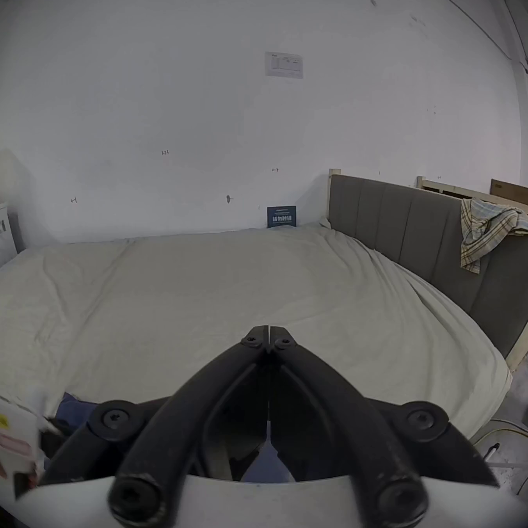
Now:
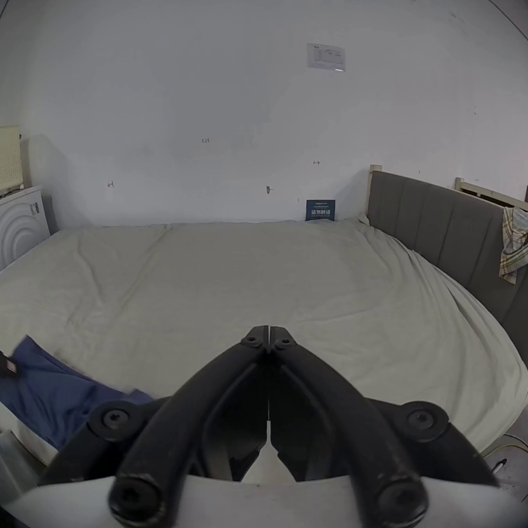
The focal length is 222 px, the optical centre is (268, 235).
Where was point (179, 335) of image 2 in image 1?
[140, 347]
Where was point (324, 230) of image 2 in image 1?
[285, 235]
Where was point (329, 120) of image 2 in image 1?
[287, 127]
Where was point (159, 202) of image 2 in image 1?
[122, 216]
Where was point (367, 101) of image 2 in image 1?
[324, 106]
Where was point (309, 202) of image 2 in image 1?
[270, 209]
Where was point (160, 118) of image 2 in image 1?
[121, 131]
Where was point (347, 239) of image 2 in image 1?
[308, 243]
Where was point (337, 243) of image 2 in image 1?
[297, 248]
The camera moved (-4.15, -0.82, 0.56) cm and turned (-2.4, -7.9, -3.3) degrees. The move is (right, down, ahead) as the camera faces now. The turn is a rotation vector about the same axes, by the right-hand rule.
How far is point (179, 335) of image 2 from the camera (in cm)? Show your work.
Same point in image 1: (140, 347)
Lens distortion: too large to triangulate
Depth ≈ 45.4 cm
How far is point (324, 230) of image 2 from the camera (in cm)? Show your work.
Same point in image 1: (285, 235)
Lens distortion: small
With the camera's turn undone = (285, 235) rotated by (2.4, 7.9, 3.3) degrees = (317, 227)
Disparity in x = 317 − 324 = -7 px, too small to triangulate
Depth ≈ 108.9 cm
